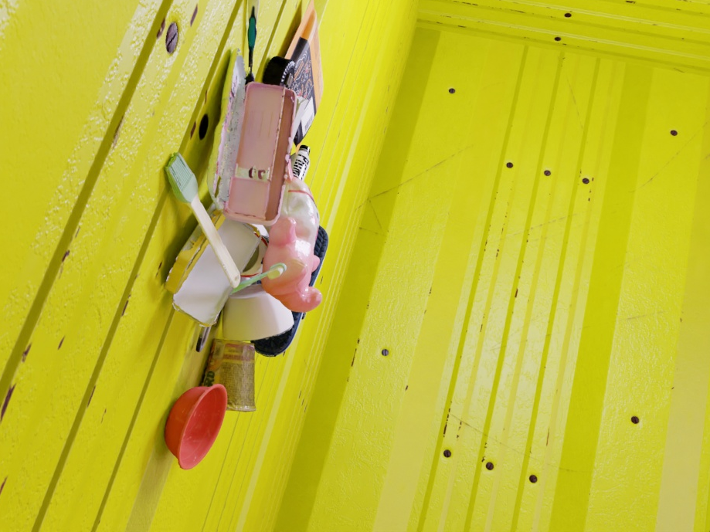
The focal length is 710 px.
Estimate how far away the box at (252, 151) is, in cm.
88.7
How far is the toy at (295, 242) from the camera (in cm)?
104.1
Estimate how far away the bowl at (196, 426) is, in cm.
102.7
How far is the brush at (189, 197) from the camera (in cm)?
84.3
